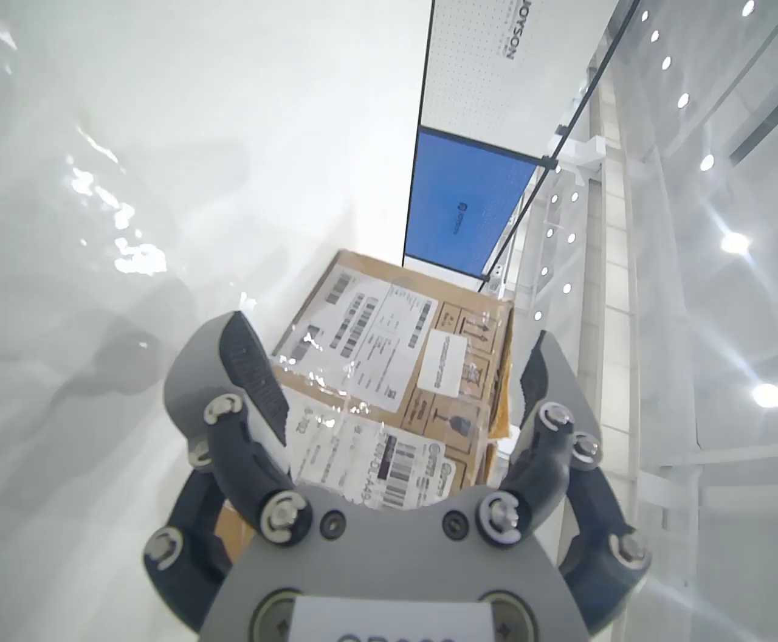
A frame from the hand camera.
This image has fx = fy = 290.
Quick check: width of the white printed label seen at column 357, row 340?
Options: 27.8cm | 9.4cm | 47.7cm | 16.2cm
-> 9.4cm
Quick check: width of the white tag seen at column 444, row 353?
Options: 7.2cm | 4.7cm | 3.0cm
-> 3.0cm
How far from the white tag seen at column 444, row 353 is the white printed label seen at column 357, row 340?
Options: 1.0cm | 3.6cm | 6.7cm | 1.9cm
-> 6.7cm
